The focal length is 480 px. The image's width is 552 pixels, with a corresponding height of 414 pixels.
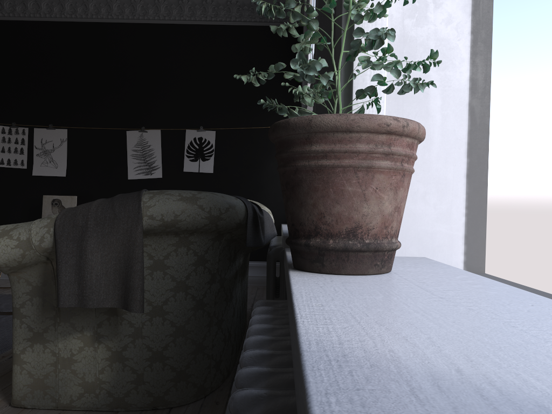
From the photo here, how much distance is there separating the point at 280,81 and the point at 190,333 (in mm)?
4670

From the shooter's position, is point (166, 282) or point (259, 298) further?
point (259, 298)

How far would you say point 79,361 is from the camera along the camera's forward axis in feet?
7.92

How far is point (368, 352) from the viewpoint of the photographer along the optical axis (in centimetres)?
48

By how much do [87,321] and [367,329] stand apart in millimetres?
2154

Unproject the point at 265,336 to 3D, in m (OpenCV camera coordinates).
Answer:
(-0.02, 0.22, 0.89)

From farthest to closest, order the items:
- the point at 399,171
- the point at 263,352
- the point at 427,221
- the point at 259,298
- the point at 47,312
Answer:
1. the point at 259,298
2. the point at 47,312
3. the point at 427,221
4. the point at 399,171
5. the point at 263,352

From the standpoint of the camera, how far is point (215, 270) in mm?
2673

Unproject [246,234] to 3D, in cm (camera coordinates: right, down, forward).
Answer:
(-16, 10, 257)

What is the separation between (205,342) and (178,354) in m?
0.18

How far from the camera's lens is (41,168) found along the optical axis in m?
6.50

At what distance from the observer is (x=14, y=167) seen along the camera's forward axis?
652 centimetres

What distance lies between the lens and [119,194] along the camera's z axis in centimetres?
231

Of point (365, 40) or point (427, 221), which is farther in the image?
point (427, 221)

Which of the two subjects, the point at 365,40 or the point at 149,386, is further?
the point at 149,386

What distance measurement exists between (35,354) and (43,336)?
0.11 metres

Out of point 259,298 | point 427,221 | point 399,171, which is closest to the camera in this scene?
point 399,171

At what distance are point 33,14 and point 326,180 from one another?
272 inches

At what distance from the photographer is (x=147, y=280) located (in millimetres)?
2422

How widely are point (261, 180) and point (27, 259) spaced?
4.42 meters

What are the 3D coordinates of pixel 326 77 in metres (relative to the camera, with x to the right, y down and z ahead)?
(0.11, -0.31, 1.06)

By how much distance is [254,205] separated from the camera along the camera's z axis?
2.77 meters

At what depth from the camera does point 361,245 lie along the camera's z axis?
1032mm
